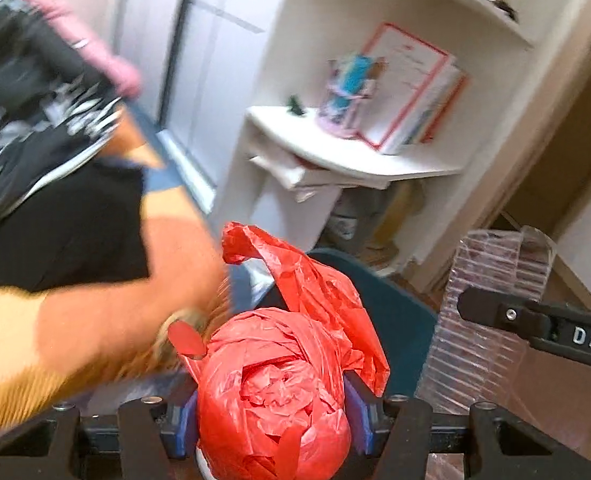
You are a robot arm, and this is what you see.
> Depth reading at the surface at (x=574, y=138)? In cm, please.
165
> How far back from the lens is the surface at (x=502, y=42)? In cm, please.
85
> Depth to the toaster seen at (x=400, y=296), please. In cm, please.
Can't see any toaster.
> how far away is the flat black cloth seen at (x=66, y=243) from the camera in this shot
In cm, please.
40
